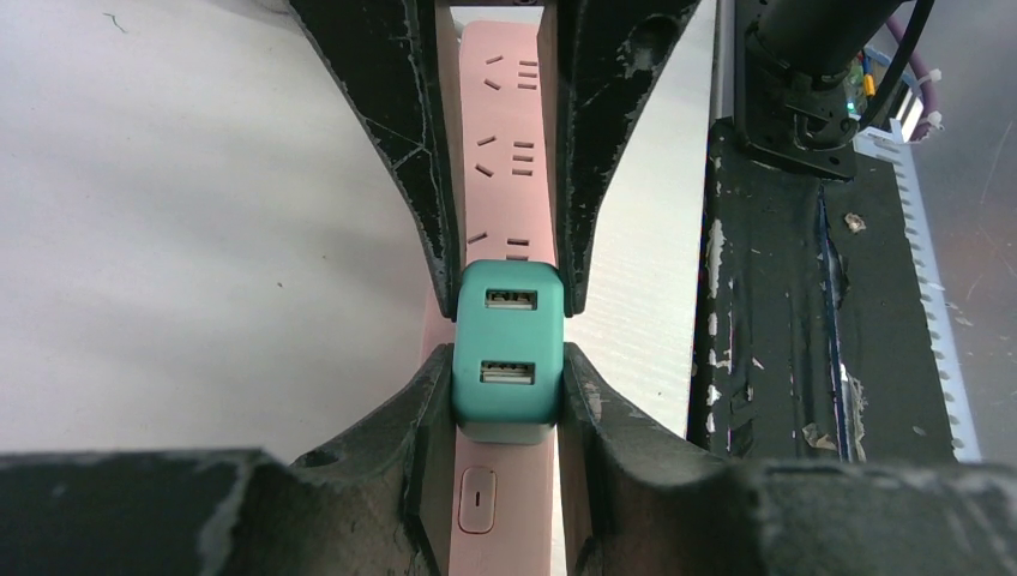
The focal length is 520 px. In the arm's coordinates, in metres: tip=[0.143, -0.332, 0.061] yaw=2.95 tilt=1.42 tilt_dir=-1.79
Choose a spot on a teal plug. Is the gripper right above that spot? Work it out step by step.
Teal plug: pixel (510, 321)
Going straight down, the gripper lands at: (510, 354)
Error right in the picture ≈ -0.003 m
Error up in the picture ≈ -0.004 m
Picture right, in the arm's axes = (cos(yaw), sin(yaw)) = (cos(2.95), sin(2.95)) = (-0.982, 0.190)
Picture up, in the arm's axes = (-sin(yaw), cos(yaw)) = (-0.190, -0.982)
Move = error right × picture right + error up × picture up = -0.003 × (-0.982, 0.190) + (-0.004) × (-0.190, -0.982) = (0.004, 0.003) m
Goal = tip + move = (0.143, -0.332) + (0.004, 0.003) = (0.147, -0.329) m
Length of the move = √(0.004² + 0.003²) = 0.005 m
Lined up (within 0.02 m)? 0.005 < 0.02, so yes
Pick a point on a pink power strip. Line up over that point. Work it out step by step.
Pink power strip: pixel (503, 473)
Going straight down, the gripper lands at: (510, 354)
Error right in the picture ≈ 0.001 m
Error up in the picture ≈ -0.030 m
Picture right, in the arm's axes = (cos(yaw), sin(yaw)) = (cos(2.95), sin(2.95)) = (-0.982, 0.190)
Picture up, in the arm's axes = (-sin(yaw), cos(yaw)) = (-0.190, -0.982)
Move = error right × picture right + error up × picture up = 0.001 × (-0.982, 0.190) + (-0.030) × (-0.190, -0.982) = (0.005, 0.030) m
Goal = tip + move = (0.143, -0.332) + (0.005, 0.030) = (0.148, -0.302) m
Length of the move = √(0.005² + 0.030²) = 0.030 m
Lined up to begin with (within 0.02 m)? 0.030 ≥ 0.02, so no
